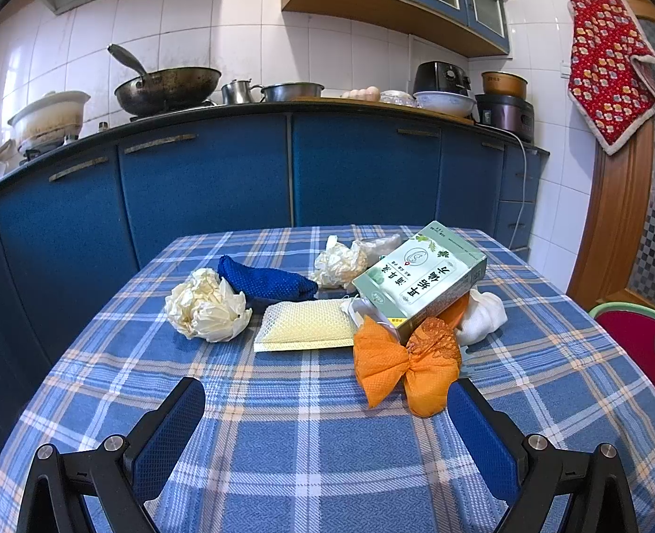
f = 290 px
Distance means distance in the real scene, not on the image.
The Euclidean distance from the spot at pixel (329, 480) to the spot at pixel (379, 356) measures 7.7 cm.
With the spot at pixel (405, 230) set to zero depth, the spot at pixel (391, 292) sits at -29.2 cm.
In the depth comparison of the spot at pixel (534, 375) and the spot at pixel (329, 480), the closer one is the spot at pixel (329, 480).
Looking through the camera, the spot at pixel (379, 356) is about 16.3 cm away.
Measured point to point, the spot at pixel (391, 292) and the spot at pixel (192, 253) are 33.5 cm apart.
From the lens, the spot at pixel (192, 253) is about 41.2 cm away.
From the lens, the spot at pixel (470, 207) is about 94.1 cm away.
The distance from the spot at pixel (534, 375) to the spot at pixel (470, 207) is 90.4 cm.
